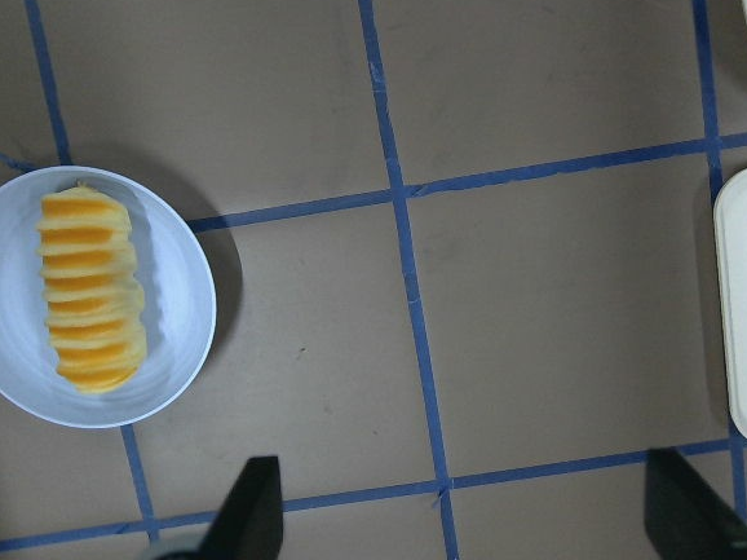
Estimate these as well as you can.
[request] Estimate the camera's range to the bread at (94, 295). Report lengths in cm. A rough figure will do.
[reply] 43 centimeters
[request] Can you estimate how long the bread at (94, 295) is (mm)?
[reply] 152 millimeters
